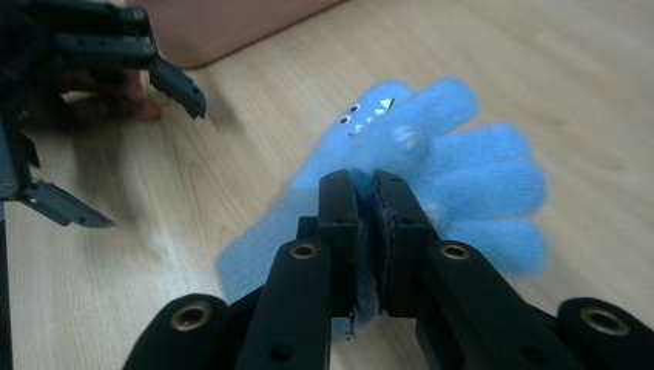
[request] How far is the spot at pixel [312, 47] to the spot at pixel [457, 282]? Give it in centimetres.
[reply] 26cm
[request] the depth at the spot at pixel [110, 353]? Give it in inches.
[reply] 7in
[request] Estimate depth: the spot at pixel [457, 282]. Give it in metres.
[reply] 0.06m
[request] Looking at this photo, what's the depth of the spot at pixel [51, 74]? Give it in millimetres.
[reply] 186mm
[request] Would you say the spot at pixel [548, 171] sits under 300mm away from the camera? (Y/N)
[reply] Y
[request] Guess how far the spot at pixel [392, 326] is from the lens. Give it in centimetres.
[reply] 17cm
